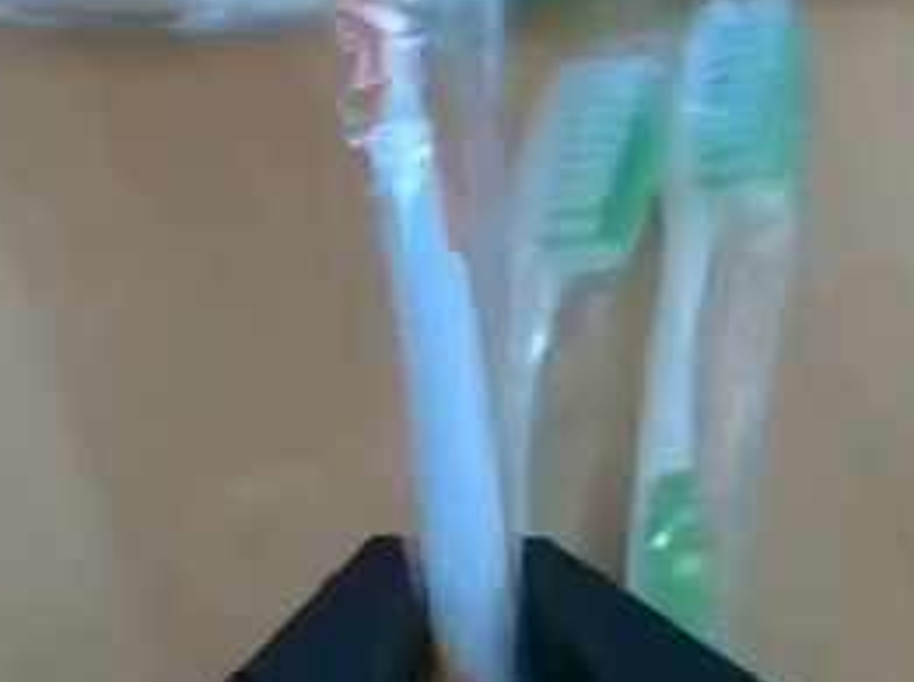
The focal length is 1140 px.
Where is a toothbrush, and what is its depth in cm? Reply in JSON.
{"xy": [737, 131], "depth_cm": 15.1}
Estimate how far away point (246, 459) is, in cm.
14.2
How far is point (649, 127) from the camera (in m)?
0.148
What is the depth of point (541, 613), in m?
0.089
